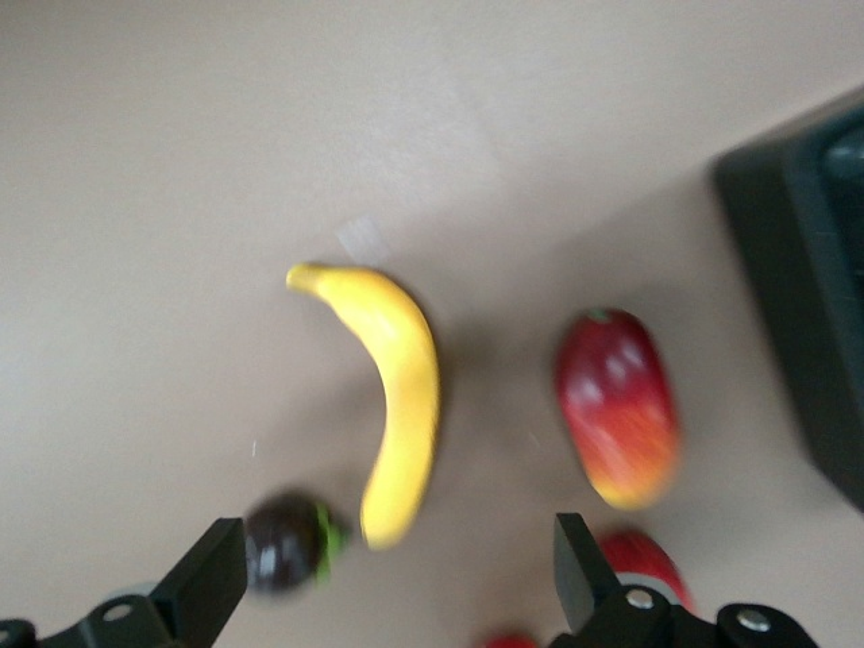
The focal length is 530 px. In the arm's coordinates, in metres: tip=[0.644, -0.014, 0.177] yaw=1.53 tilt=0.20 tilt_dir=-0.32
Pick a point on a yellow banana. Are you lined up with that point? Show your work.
Yellow banana: at (398, 392)
Where the gripper would land: (432, 363)
Error right in the image ~ -0.020 m
Error up in the image ~ -0.016 m
Image right, in the arm's axes = (cos(yaw), sin(yaw)) = (cos(1.53), sin(1.53)) = (0.041, 0.999)
Image up, in the arm's axes = (-sin(yaw), cos(yaw)) = (-0.999, 0.041)
Move = error right * image right + error up * image up = -0.020 * (0.041, 0.999) + (-0.016) * (-0.999, 0.041) = (0.015, -0.021) m
Goal = tip + move = (0.644, -0.014) + (0.015, -0.021) = (0.659, -0.035) m
Length of the move = sqrt(0.015**2 + (-0.021)**2) = 0.026 m
Lined up (within 0.02 m)? 0.026 >= 0.02, so no
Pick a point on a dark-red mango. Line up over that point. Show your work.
Dark-red mango: at (620, 405)
Where the gripper would land: (432, 363)
Error right in the image ~ 0.104 m
Error up in the image ~ -0.015 m
Image right, in the arm's axes = (cos(yaw), sin(yaw)) = (cos(1.53), sin(1.53)) = (0.041, 0.999)
Image up, in the arm's axes = (-sin(yaw), cos(yaw)) = (-0.999, 0.041)
Move = error right * image right + error up * image up = 0.104 * (0.041, 0.999) + (-0.015) * (-0.999, 0.041) = (0.019, 0.103) m
Goal = tip + move = (0.644, -0.014) + (0.019, 0.103) = (0.663, 0.089) m
Length of the move = sqrt(0.019**2 + 0.103**2) = 0.105 m
Lined up before the move (within 0.02 m)? 0.105 >= 0.02, so no
